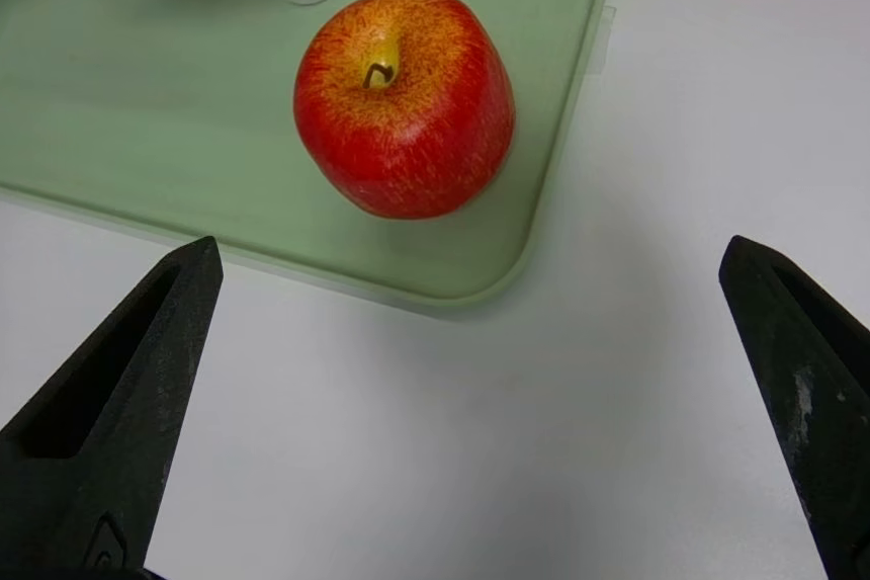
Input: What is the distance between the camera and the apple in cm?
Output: 20.9
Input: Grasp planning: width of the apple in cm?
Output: 7.1
